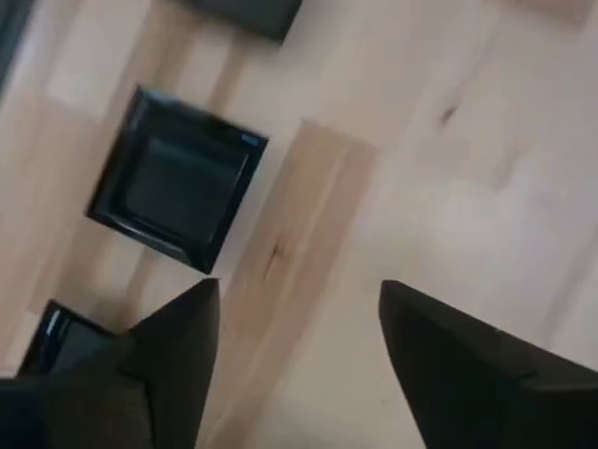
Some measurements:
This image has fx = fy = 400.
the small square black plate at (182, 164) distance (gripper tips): 9.8 centimeters
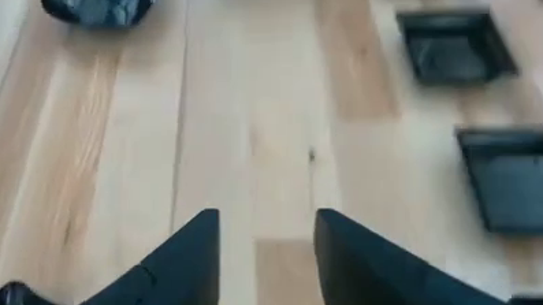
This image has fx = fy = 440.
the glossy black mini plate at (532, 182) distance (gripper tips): 19.0 centimeters
